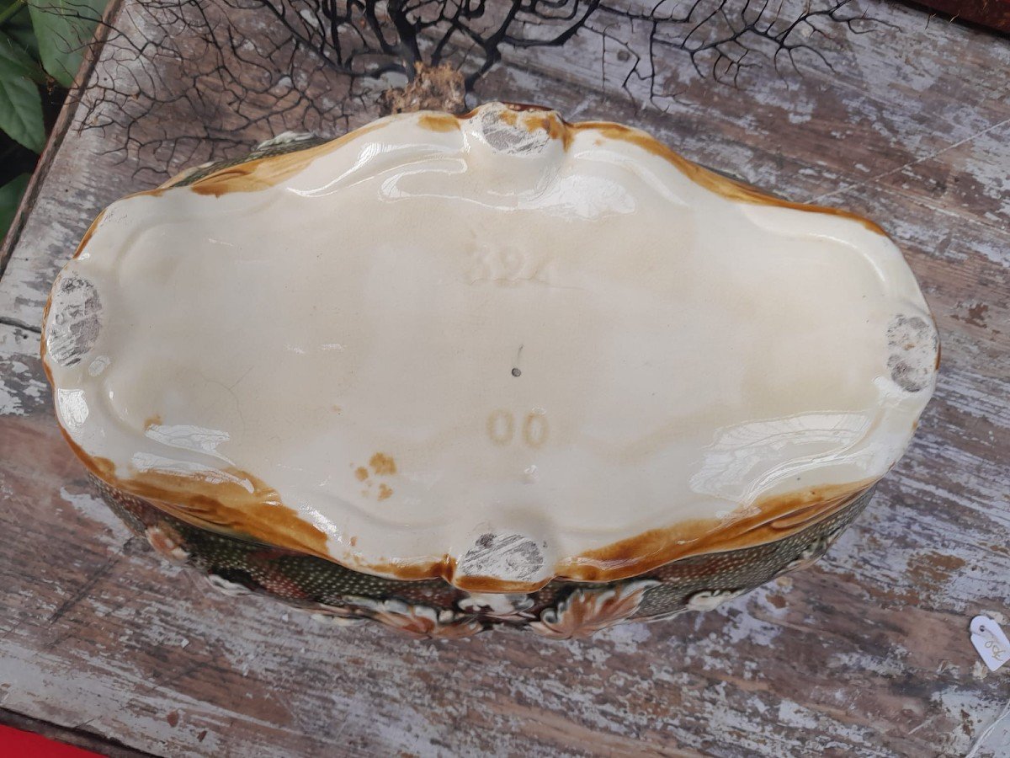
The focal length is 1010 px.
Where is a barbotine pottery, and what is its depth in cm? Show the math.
Pixel: (485, 376)
Opposite edges: (42, 352), (933, 382)
Size in pixels = √((933 - 42)² + (382 - 352)²) = 892 px
Physical size ≈ 35.0 cm
Depth = focal length · physical size / size in pixels = 1010 · 35.0 / 892 = 39.6 cm
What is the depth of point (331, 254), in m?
0.397
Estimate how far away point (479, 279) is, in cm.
39.6
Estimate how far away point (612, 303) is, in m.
0.397
